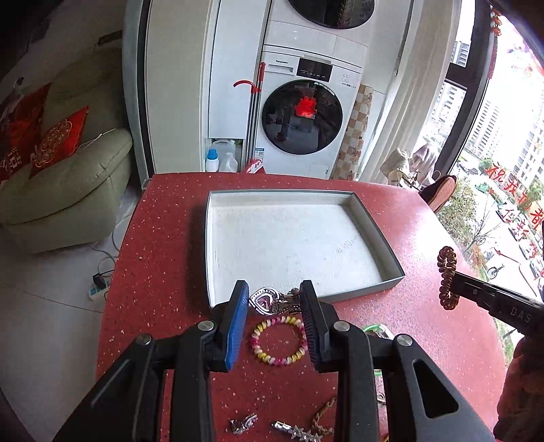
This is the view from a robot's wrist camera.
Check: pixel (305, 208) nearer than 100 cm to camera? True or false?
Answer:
True
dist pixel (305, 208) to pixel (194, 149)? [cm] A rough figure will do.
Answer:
approx 75 cm
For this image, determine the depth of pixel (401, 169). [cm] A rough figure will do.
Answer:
Looks like 82 cm.
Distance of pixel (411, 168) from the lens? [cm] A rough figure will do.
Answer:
That's 83 cm.
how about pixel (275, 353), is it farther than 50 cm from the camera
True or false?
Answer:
False
